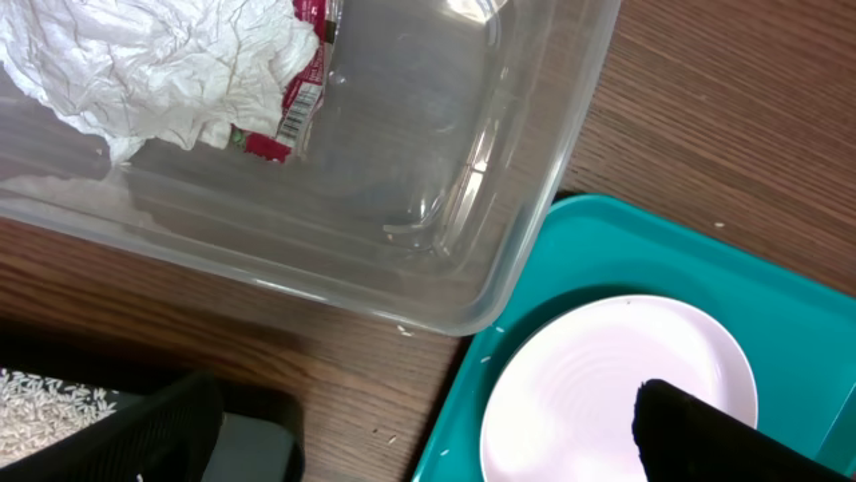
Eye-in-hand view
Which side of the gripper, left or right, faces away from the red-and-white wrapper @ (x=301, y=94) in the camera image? right
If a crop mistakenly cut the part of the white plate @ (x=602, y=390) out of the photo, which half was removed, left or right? right
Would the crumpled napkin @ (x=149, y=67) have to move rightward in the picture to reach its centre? yes
